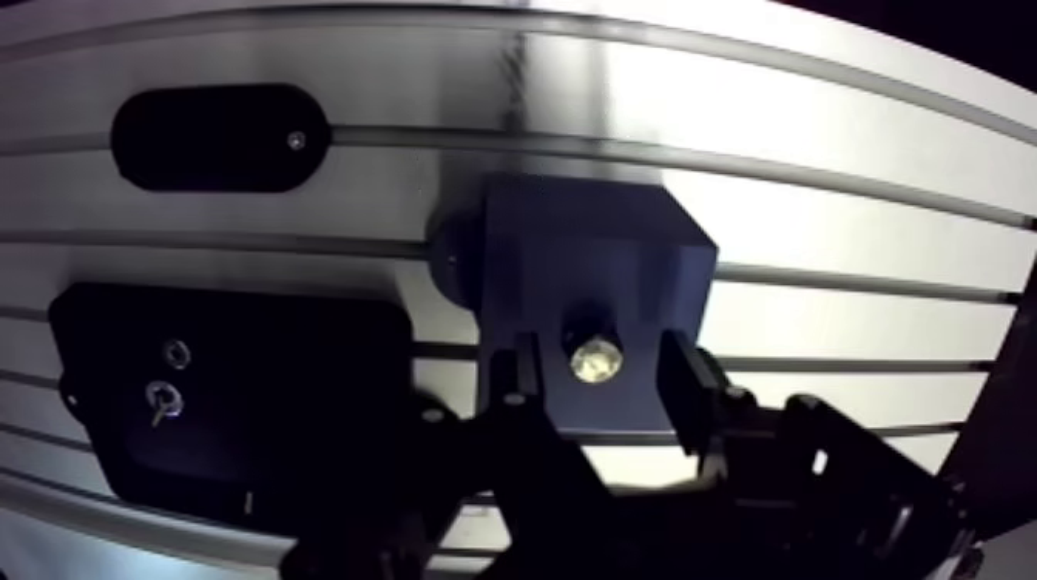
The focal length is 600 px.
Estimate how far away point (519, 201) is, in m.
0.203
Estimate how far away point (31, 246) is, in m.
0.250
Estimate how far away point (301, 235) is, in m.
0.250
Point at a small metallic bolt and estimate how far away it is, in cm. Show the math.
Location: (596, 361)
Endpoints: (579, 378), (613, 344)
Apparent span = √((613 − 579)² + (378 − 344)²) = 48 px
Real span ≈ 1.6 cm
Distance = focal length × real span / apparent span = 600 × 1.6 / 48 = 20.0 cm
